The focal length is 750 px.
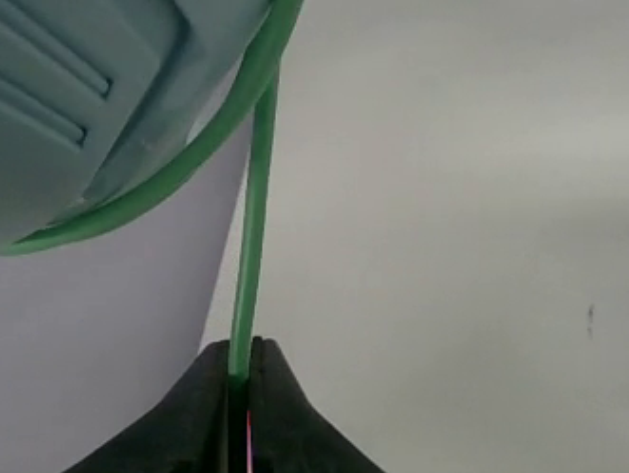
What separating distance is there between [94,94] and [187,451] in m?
0.04

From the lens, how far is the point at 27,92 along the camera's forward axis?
0.09 meters

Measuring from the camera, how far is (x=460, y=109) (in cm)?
41.9

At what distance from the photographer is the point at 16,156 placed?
92 millimetres

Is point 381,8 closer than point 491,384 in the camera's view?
No

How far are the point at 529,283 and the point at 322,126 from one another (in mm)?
282

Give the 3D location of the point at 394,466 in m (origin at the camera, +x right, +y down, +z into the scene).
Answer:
(0.041, 0.118, 0.384)

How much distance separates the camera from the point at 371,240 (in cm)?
46.8

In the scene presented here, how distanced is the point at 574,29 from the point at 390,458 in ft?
0.74

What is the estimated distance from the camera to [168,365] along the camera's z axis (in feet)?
2.42

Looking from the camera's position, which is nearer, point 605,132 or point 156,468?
point 156,468

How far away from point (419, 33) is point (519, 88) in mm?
125

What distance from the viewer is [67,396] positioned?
698mm

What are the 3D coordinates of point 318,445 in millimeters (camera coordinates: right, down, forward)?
(0, 26, 92)

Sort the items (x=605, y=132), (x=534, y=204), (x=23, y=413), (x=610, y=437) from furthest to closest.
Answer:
(x=23, y=413), (x=534, y=204), (x=605, y=132), (x=610, y=437)

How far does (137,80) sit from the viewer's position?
9.3 cm

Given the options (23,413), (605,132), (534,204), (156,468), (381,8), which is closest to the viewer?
(156,468)

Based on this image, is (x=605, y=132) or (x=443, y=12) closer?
(x=605, y=132)

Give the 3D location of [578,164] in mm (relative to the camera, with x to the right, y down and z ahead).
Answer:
(112, -31, 328)

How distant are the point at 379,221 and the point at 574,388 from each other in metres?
0.19

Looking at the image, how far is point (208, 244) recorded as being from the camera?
750 mm

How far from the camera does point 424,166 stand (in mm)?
435

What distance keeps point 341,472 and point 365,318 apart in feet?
1.20
